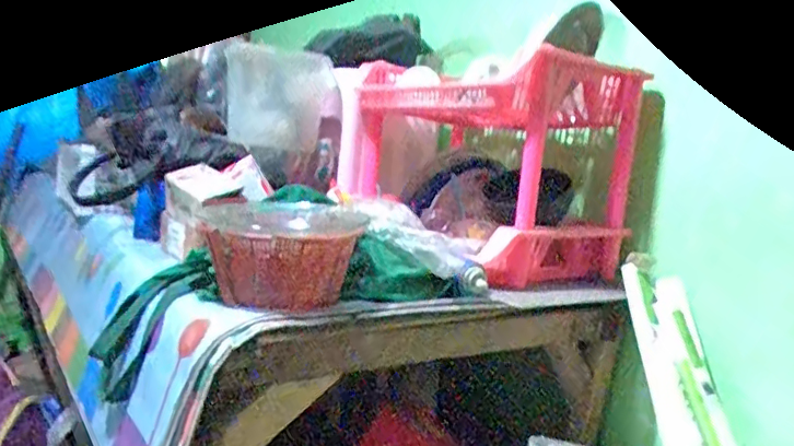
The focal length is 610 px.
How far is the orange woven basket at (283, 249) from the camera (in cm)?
74.9
